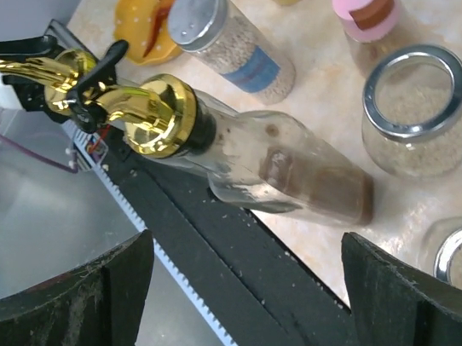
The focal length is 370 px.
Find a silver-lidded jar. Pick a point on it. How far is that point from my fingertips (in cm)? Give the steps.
Where the fingertips would meet: at (247, 239), depth ≈ 14.9 cm
Silver-lidded jar: at (423, 85), depth ≈ 25.3 cm
Ahead = object depth - fingertip depth = 25.3 - 14.9 = 10.4 cm
Right of the fingertips ≈ 11.9 cm
Down from the fingertips ≈ -9.1 cm
Distance = √(ahead² + right² + down²) = √(10.4² + 11.9² + (-9.1)²) = 18.2 cm
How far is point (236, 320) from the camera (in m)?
0.41
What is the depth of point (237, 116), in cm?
19.0
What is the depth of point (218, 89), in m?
0.48
